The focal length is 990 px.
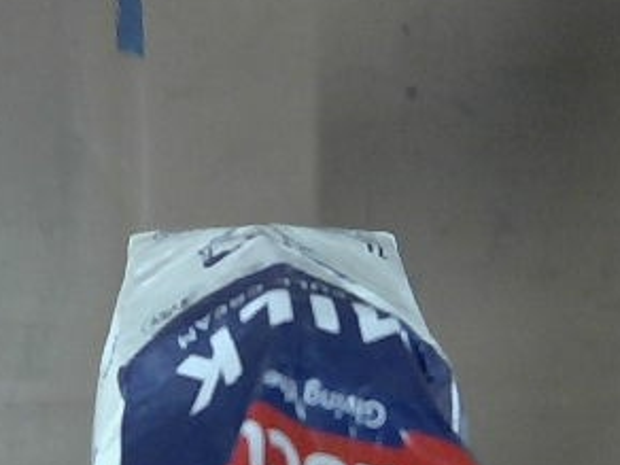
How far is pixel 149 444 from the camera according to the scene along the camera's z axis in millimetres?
148

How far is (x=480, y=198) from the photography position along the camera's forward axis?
0.398m

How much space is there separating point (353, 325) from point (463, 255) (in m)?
0.241

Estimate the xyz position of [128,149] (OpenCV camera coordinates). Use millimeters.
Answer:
(-71, -32, 381)

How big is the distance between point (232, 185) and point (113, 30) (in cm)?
7.5

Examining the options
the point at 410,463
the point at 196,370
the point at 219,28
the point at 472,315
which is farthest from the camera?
the point at 472,315

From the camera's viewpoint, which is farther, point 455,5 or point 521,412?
point 521,412

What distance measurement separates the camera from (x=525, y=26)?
0.387 meters

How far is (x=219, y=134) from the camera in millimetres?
383

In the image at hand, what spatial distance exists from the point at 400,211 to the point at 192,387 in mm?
247

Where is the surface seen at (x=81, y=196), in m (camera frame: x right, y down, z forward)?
(-0.090, -0.014, 0.382)

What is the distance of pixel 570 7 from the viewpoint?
1.272 ft

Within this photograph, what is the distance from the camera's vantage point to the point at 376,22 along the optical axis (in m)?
0.381

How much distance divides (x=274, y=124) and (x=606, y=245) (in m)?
0.142

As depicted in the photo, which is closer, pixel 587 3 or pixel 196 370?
pixel 196 370

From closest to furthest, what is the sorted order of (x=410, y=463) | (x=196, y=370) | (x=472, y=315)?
(x=410, y=463) < (x=196, y=370) < (x=472, y=315)

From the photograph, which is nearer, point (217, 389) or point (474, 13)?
point (217, 389)

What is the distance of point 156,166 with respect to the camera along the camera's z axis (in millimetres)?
383

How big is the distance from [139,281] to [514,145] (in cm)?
22.8

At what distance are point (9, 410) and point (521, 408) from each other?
0.695ft

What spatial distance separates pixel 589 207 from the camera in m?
0.403

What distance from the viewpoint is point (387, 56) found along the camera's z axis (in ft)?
1.260

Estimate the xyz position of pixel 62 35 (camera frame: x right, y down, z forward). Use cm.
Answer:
(-9.4, -7.5, 37.0)
